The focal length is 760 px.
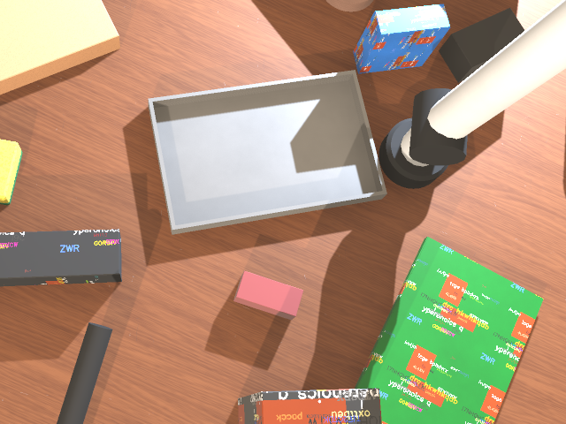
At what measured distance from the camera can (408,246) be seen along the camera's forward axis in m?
0.80

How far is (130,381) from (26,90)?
31.8 cm

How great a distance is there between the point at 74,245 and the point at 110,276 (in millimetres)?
45

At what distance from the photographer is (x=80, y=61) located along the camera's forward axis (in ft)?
2.59

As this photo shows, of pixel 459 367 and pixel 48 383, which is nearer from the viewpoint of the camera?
pixel 48 383

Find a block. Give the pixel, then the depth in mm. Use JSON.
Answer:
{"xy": [268, 295], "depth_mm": 735}

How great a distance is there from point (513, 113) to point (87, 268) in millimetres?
495

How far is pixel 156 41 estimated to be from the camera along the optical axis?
81.6 cm

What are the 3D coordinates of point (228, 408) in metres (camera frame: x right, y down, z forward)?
(-0.052, 0.188, 0.726)

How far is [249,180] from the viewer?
788 mm

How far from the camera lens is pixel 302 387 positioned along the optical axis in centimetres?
74.3

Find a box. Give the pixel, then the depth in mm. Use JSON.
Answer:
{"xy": [479, 43], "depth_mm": 832}

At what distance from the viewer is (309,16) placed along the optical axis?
854 millimetres

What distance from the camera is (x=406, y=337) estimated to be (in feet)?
2.50

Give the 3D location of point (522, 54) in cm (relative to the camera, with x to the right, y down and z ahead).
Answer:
(17.8, -11.8, 57.7)

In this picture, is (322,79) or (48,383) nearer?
(48,383)

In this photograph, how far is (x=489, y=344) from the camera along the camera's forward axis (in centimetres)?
77.4

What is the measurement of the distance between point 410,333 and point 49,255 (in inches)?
14.13

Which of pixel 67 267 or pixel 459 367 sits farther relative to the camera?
pixel 459 367

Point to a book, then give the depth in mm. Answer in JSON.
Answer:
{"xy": [449, 342], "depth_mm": 768}
